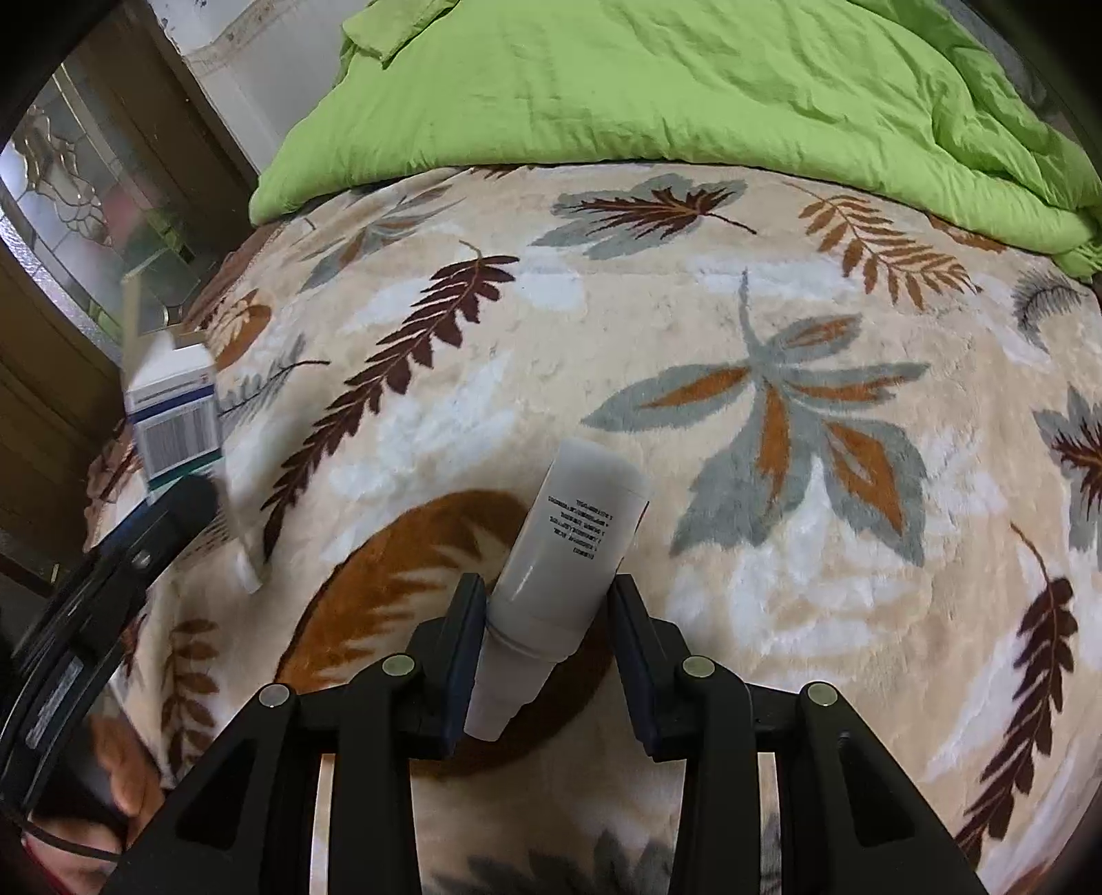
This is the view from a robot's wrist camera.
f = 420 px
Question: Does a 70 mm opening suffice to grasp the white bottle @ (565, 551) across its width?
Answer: Yep.

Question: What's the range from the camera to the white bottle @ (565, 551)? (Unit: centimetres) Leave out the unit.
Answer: 10.6

